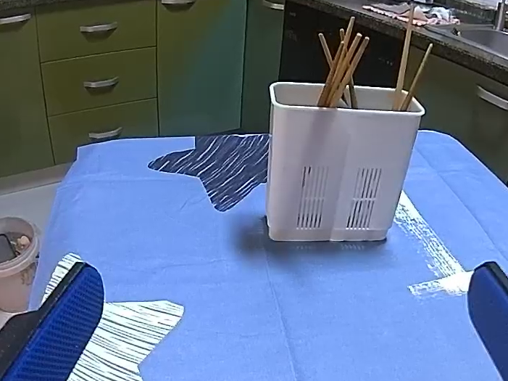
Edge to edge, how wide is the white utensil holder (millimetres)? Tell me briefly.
Roughly 138 mm.

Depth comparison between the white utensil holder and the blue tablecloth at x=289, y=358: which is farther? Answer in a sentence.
The white utensil holder lies farther out.

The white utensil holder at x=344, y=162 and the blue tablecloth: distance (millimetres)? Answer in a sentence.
I'd say 188 mm.

